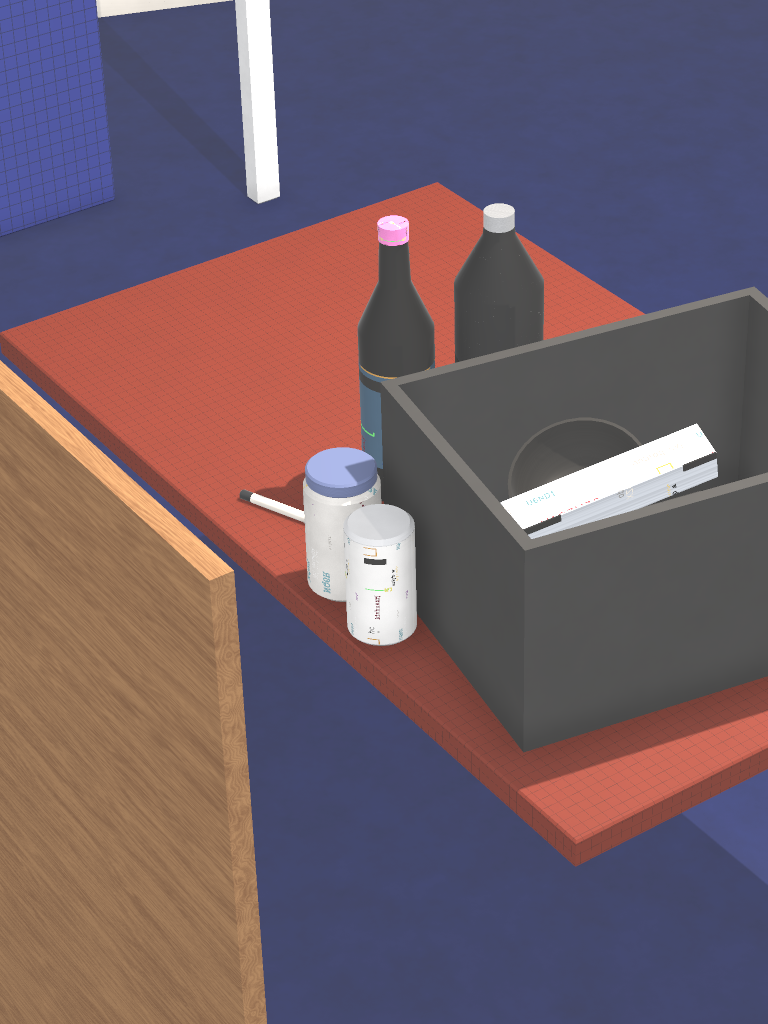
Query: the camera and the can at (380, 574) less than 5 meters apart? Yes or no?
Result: yes
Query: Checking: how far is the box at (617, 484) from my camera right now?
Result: 2.31 meters
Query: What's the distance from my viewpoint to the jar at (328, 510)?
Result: 2.39 meters
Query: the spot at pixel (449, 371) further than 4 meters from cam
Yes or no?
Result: no
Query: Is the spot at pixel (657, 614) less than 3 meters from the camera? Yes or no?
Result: yes
